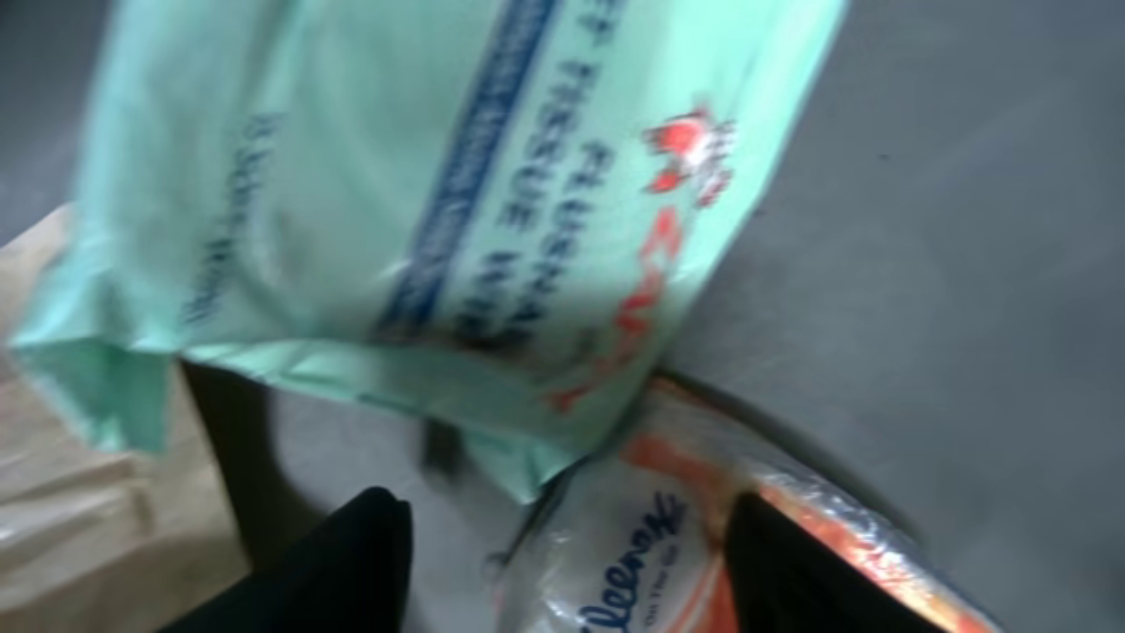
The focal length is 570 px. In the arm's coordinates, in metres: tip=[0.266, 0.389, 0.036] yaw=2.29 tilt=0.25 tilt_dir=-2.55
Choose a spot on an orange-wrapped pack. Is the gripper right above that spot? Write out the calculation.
Orange-wrapped pack: pixel (704, 528)
Where the gripper would land: (559, 513)
Error right in the image ≈ 0.025 m
Error up in the image ≈ -0.003 m
Image right, in the arm's axes = (cos(yaw), sin(yaw)) = (cos(2.29), sin(2.29)) = (-0.659, 0.752)
Image up, in the arm's axes = (-sin(yaw), cos(yaw)) = (-0.752, -0.659)
Move = error right · image right + error up · image up = 0.025 · (-0.659, 0.752) + (-0.003) · (-0.752, -0.659) = (-0.014, 0.021) m
Goal = tip + move = (0.266, 0.389) + (-0.014, 0.021) = (0.252, 0.410) m
Length of the move = √((-0.014)² + 0.021²) = 0.025 m
Lined up (within 0.02 m)? 0.025 ≥ 0.02, so no
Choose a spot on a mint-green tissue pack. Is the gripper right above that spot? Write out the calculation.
Mint-green tissue pack: pixel (438, 192)
Where the gripper would land: (559, 513)
Error right in the image ≈ -0.013 m
Error up in the image ≈ 0.053 m
Image right, in the arm's axes = (cos(yaw), sin(yaw)) = (cos(2.29), sin(2.29)) = (-0.659, 0.752)
Image up, in the arm's axes = (-sin(yaw), cos(yaw)) = (-0.752, -0.659)
Move = error right · image right + error up · image up = -0.013 · (-0.659, 0.752) + 0.053 · (-0.752, -0.659) = (-0.031, -0.045) m
Goal = tip + move = (0.266, 0.389) + (-0.031, -0.045) = (0.235, 0.344) m
Length of the move = √((-0.031)² + (-0.045)²) = 0.055 m
Lined up (within 0.02 m)? 0.055 ≥ 0.02, so no
